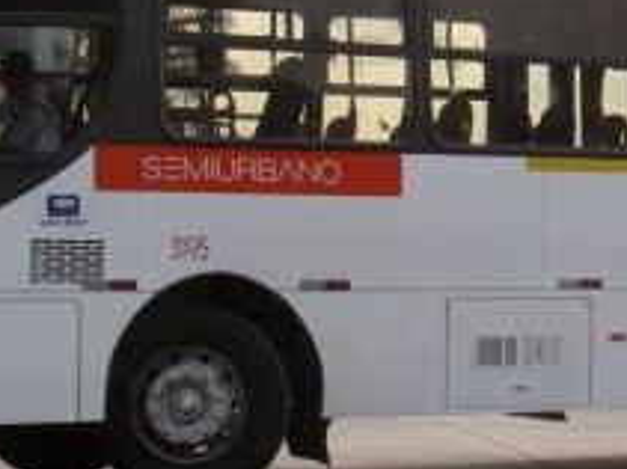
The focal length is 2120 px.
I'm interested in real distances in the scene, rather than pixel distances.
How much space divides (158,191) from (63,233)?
575mm

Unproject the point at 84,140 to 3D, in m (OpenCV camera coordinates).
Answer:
(-1.22, -0.50, 11.57)

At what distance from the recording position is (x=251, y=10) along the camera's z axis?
11945 mm

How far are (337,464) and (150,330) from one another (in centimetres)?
350

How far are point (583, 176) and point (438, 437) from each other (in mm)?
5298

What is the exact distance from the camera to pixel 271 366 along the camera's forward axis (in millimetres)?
11825

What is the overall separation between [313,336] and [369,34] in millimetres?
1776

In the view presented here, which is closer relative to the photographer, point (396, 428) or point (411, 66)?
point (411, 66)

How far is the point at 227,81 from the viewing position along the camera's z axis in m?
11.9

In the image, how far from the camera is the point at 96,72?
11.6 meters

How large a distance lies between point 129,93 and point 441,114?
1.91 metres

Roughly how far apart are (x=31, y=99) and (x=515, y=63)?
2954 millimetres

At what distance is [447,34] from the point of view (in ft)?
40.8

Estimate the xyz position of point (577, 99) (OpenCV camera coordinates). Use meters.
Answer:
(1.61, -0.83, 12.86)

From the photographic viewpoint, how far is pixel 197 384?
462 inches

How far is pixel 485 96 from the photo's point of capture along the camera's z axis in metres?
12.6

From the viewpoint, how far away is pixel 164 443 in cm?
1173

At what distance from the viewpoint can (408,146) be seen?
12.4 metres

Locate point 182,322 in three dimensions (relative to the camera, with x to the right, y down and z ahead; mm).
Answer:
(-710, 479, 11747)

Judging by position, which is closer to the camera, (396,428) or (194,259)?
(194,259)
